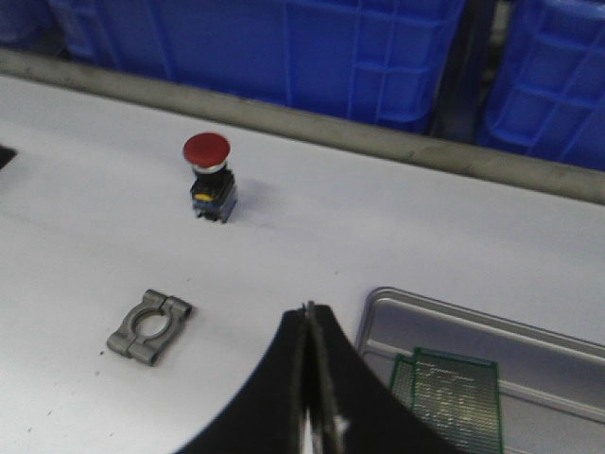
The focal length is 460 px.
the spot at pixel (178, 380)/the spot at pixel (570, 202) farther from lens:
The spot at pixel (570, 202).
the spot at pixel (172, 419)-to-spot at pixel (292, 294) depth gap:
66 mm.
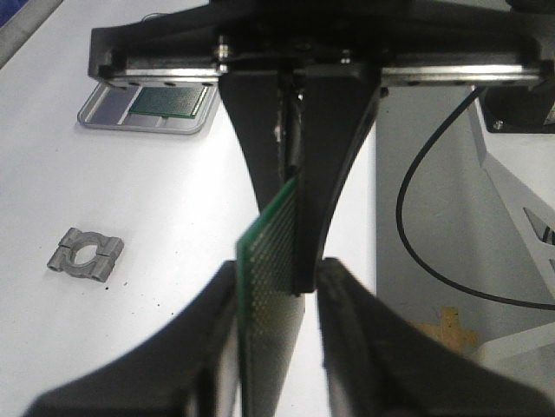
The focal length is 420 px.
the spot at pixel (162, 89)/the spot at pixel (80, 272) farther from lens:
The spot at pixel (162, 89).
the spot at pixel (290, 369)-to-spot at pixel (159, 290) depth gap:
47 mm.
